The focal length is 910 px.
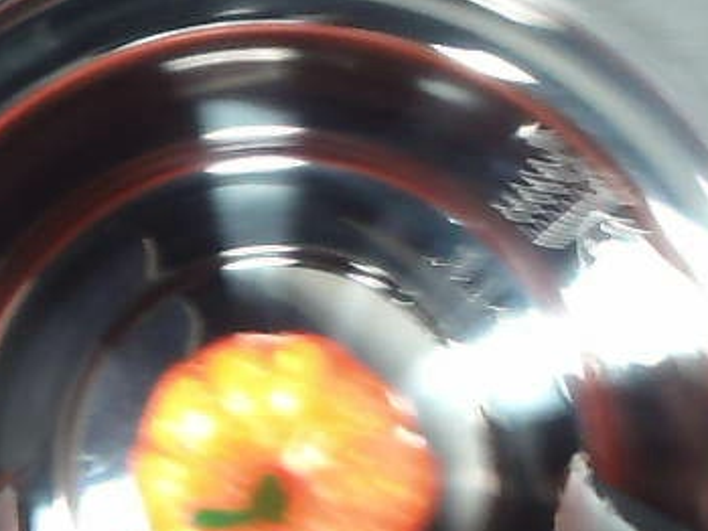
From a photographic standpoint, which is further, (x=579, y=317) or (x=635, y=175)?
(x=579, y=317)

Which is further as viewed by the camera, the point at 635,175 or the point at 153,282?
the point at 153,282

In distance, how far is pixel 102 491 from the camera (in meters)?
0.255

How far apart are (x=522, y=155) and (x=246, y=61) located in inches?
2.85

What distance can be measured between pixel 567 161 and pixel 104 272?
0.130m

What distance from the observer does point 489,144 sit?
0.772 ft

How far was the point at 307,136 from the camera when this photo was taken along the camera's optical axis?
0.256m

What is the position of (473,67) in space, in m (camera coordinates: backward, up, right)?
(-0.217, 0.046, 0.027)

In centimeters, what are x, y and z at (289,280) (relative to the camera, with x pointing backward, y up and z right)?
(-29.6, -0.5, -2.1)

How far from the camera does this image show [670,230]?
0.219 metres

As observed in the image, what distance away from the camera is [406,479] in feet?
0.710

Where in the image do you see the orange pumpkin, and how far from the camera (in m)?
(285, 481), 0.210 m

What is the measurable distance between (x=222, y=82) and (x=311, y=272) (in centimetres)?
8.1

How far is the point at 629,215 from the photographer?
0.225 m

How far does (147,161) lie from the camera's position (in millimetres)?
249

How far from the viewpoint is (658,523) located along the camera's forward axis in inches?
4.52

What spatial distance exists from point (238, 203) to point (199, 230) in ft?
0.047

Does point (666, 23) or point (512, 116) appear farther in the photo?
point (666, 23)
